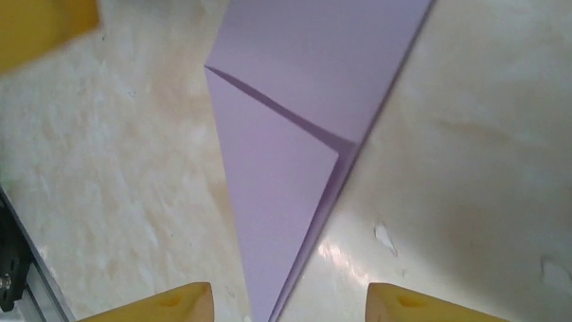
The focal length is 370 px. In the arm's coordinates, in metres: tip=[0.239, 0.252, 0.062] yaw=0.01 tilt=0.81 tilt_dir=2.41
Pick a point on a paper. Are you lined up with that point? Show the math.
Paper: pixel (329, 6)
Where the gripper would land if lowered vertically: (379, 265)
Offset right in the picture ≈ -0.018 m
Offset up in the picture ≈ 0.101 m
Picture right, in the arm's axes = (cos(yaw), sin(yaw)) = (cos(0.01), sin(0.01)) = (1.000, 0.010)
Picture up, in the arm's axes = (-sin(yaw), cos(yaw)) = (-0.010, 1.000)
Move = offset right · picture right + offset up · picture up = -0.018 · (1.000, 0.010) + 0.101 · (-0.010, 1.000) = (-0.019, 0.101) m
New position = tip + move = (0.239, 0.252) + (-0.019, 0.101) = (0.220, 0.353) m
Length of the move = √((-0.019)² + 0.101²) = 0.103 m
Lined up (within 0.02 m)? 0.103 ≥ 0.02, so no
